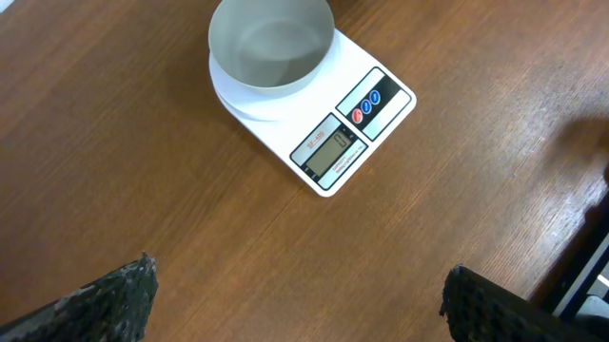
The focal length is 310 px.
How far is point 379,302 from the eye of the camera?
0.315 metres

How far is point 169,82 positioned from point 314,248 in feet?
0.882

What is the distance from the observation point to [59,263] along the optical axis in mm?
348

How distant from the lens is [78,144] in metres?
0.376

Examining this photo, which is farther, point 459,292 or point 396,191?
point 396,191

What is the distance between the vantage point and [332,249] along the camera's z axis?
328 mm

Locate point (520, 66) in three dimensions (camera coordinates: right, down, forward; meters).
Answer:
(0.249, -0.121, 0.353)

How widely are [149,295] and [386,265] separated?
10.68 inches

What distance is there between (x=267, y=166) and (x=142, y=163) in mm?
151

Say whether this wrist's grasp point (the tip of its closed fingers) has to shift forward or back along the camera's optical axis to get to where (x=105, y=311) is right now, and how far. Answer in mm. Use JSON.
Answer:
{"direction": "back", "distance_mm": 24}

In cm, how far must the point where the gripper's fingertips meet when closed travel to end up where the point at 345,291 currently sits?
24.5

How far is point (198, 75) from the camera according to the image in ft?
1.254

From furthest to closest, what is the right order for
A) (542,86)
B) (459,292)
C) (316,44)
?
(542,86)
(316,44)
(459,292)

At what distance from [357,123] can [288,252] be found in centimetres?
15.7

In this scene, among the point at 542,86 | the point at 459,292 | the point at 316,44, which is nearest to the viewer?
the point at 459,292

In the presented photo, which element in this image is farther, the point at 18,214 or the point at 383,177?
the point at 18,214

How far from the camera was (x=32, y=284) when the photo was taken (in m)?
0.346

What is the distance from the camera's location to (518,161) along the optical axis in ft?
1.088

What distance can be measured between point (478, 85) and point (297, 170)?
0.230 m

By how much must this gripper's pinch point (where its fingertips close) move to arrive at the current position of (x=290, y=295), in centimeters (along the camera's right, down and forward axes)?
(-1.4, 9.6, 22.7)

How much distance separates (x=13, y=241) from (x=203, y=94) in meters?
0.279

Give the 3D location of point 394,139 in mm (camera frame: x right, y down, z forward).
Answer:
(100, -36, 347)

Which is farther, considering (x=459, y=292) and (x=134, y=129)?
(x=134, y=129)

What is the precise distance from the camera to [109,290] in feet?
0.241

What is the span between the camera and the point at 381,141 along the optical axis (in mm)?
334

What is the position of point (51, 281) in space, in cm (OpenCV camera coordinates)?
(-28.5, 12.4, 34.4)

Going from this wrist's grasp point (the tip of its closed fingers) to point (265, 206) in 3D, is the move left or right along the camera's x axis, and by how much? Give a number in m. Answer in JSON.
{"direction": "left", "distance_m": 0.042}
